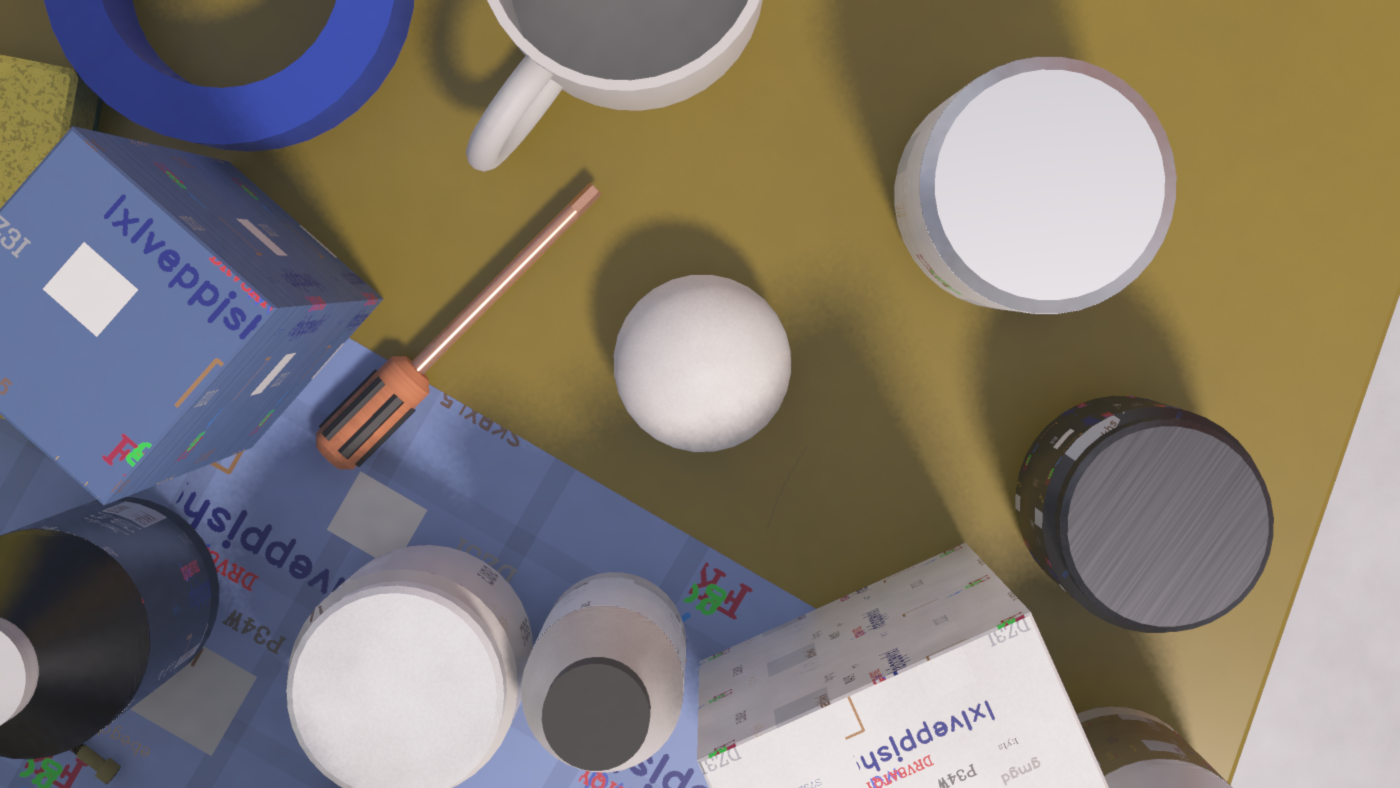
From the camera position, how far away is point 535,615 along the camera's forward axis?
85.4 centimetres

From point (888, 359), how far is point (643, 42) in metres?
0.132

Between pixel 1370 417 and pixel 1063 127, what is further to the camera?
pixel 1370 417

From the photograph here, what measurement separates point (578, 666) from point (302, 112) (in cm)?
20.5

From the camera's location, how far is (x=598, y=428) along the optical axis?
0.851 meters

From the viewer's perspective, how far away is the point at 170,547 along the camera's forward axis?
80.9 cm

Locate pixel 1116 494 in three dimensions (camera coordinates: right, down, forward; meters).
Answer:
(0.122, 0.030, 0.756)

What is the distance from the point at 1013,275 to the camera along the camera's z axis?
739mm

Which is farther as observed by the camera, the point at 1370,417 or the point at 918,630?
the point at 1370,417

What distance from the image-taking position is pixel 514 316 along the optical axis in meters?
0.850

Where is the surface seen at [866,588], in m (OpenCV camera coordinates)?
(0.055, 0.064, 0.848)

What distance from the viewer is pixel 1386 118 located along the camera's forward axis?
33.29 inches

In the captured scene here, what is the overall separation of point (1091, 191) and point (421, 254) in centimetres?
23.3

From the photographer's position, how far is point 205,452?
746mm

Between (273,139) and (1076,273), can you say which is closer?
(1076,273)

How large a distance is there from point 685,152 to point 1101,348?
15.2cm

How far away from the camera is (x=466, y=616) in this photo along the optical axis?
0.760 meters
